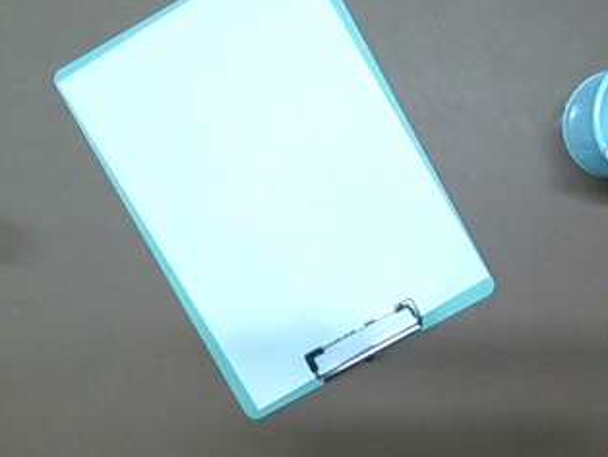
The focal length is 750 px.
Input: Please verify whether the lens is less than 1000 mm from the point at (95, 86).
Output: yes
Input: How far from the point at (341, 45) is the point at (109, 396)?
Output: The point at (109, 396) and the point at (341, 45) are 331 mm apart.
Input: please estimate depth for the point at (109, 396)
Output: From the viewpoint of this photo, the point at (109, 396) is 612 mm away.
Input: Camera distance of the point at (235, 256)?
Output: From where the picture was taken, the point at (235, 256) is about 594 mm away.
